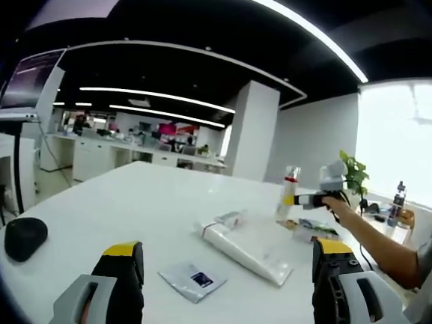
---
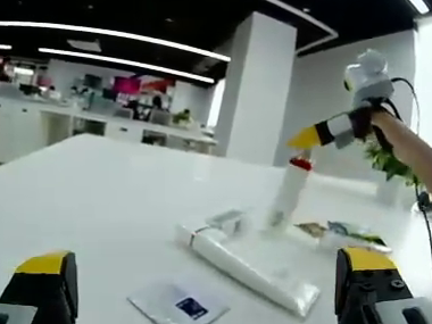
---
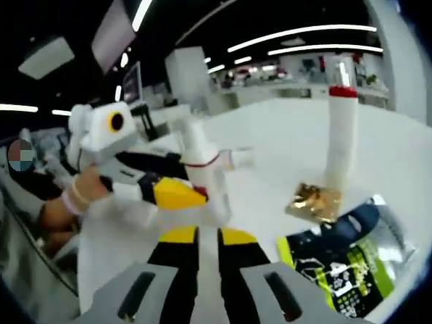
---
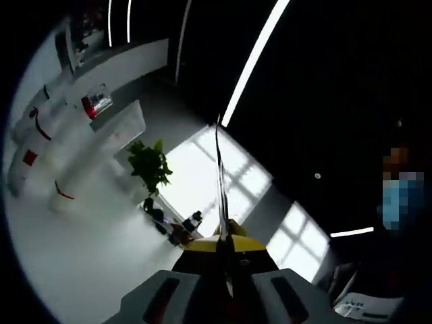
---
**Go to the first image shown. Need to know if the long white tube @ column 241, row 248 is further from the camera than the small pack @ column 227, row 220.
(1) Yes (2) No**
2

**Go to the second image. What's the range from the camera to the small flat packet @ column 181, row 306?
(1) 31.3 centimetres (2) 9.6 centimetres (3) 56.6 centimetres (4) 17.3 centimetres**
4

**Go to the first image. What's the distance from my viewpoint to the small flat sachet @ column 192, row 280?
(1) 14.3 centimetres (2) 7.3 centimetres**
1

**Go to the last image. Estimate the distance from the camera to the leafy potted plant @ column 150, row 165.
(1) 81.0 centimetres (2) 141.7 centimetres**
1

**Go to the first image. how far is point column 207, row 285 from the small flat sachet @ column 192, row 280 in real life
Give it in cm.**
1.7 centimetres

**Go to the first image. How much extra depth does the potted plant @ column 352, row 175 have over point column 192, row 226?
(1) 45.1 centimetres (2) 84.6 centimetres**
1

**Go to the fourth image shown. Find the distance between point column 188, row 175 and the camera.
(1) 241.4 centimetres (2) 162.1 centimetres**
1

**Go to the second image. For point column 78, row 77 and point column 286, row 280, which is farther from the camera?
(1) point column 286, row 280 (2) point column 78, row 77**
2

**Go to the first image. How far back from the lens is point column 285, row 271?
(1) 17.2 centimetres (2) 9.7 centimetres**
1

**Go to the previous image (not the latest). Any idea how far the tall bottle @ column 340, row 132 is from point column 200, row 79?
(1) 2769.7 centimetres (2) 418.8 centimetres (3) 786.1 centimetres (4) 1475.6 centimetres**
2

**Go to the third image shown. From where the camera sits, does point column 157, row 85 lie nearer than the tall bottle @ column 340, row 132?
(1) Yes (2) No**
2

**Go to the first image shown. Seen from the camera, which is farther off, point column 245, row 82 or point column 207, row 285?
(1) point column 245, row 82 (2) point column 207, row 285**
1

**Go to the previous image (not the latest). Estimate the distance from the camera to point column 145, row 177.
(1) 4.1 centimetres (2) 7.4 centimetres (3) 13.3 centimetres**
3

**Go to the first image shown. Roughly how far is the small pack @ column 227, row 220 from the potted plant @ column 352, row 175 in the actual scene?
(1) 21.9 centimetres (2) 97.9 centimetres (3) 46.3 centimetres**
2

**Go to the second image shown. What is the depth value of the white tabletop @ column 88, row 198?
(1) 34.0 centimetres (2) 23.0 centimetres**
1

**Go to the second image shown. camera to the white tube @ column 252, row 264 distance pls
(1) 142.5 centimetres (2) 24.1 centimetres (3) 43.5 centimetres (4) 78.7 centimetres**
2

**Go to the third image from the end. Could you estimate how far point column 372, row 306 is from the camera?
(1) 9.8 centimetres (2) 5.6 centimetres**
2

